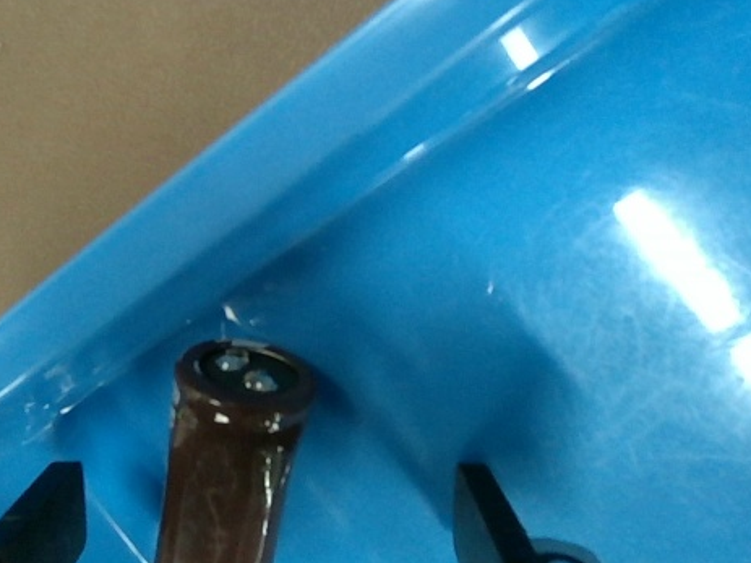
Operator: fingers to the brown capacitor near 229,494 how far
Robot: The brown capacitor near 229,494 is 4.4 cm away.
